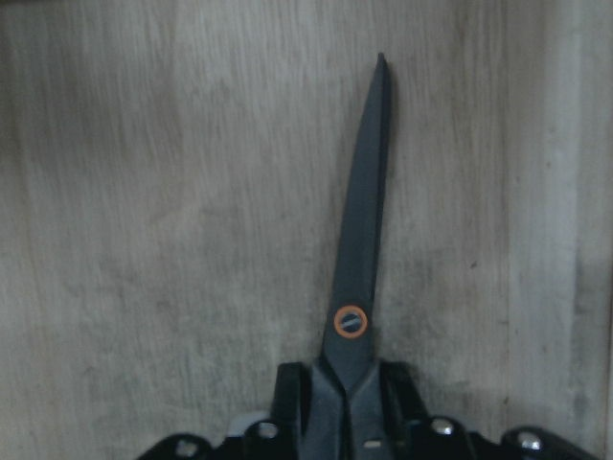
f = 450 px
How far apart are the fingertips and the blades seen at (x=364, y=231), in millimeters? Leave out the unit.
63
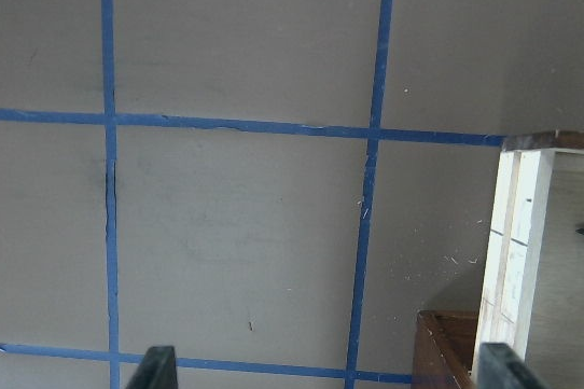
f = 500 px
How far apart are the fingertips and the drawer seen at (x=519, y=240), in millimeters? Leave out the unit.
195
